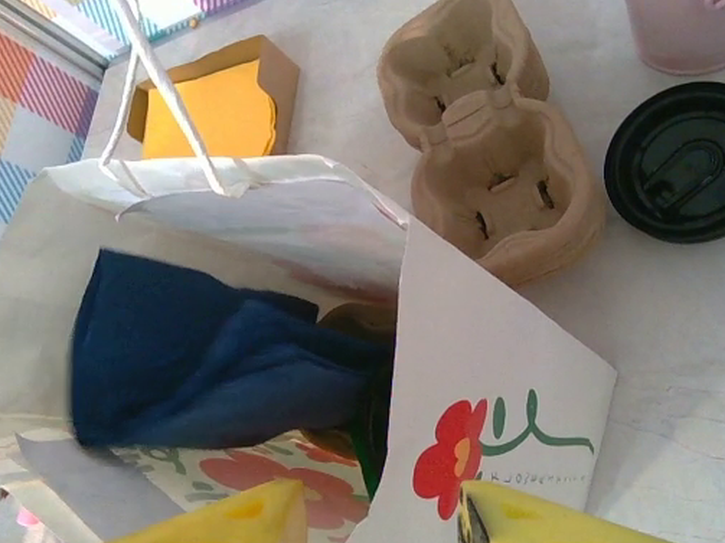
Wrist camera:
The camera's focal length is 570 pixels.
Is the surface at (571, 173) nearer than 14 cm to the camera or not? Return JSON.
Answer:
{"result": false}
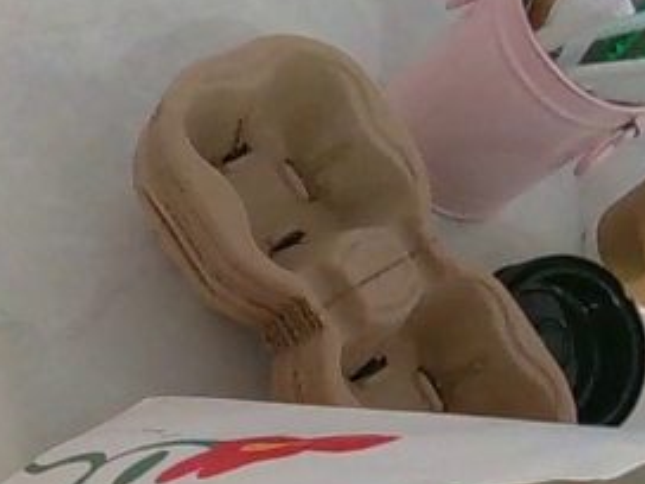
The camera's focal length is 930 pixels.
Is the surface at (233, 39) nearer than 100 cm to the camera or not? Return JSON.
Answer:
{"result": true}
